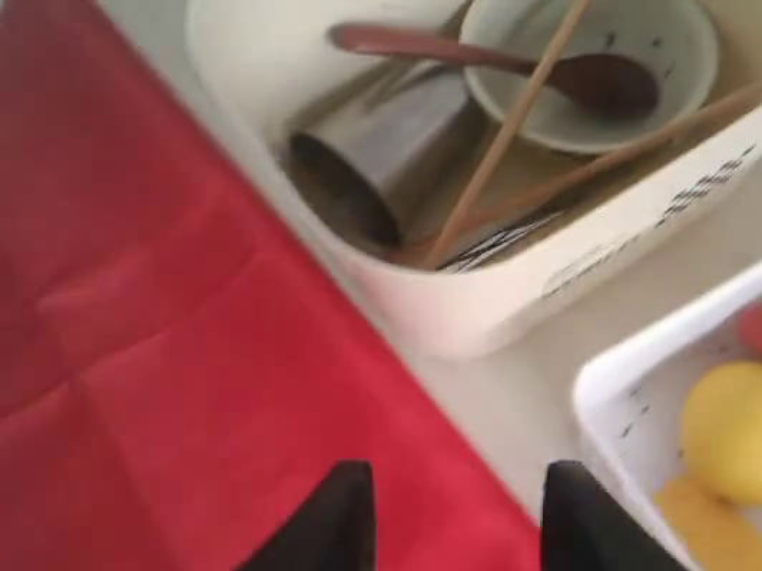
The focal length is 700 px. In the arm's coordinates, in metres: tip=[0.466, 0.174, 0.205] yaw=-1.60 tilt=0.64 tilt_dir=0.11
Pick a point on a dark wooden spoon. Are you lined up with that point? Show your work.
Dark wooden spoon: at (609, 85)
Spot straight below the gripper: (495, 516)
Offset right in the picture ≈ 0.061 m
Offset up in the picture ≈ 0.225 m
Picture right, in the arm's axes = (cos(yaw), sin(yaw)) = (cos(-1.60), sin(-1.60)) = (-0.029, -1.000)
Picture up, in the arm's axes = (-sin(yaw), cos(yaw)) = (1.000, -0.029)
Move = offset right · picture right + offset up · picture up = 0.061 · (-0.029, -1.000) + 0.225 · (1.000, -0.029) = (0.223, -0.068) m
New position = tip + move = (0.466, 0.174) + (0.223, -0.068) = (0.689, 0.106) m
Distance to move = √(0.223² + (-0.068)²) = 0.233 m
Lined up (within 0.02 m)? 0.233 ≥ 0.02, so no
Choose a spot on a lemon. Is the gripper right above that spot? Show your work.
Lemon: at (752, 422)
Spot straight below the gripper: (495, 516)
Offset right in the picture ≈ 0.106 m
Offset up in the picture ≈ 0.038 m
Picture right, in the arm's axes = (cos(yaw), sin(yaw)) = (cos(-1.60), sin(-1.60)) = (-0.029, -1.000)
Picture up, in the arm's axes = (-sin(yaw), cos(yaw)) = (1.000, -0.029)
Move = offset right · picture right + offset up · picture up = 0.106 · (-0.029, -1.000) + 0.038 · (1.000, -0.029) = (0.035, -0.107) m
New position = tip + move = (0.466, 0.174) + (0.035, -0.107) = (0.501, 0.067) m
Distance to move = √(0.035² + (-0.107)²) = 0.113 m
Lined up (within 0.02 m)? 0.113 ≥ 0.02, so no
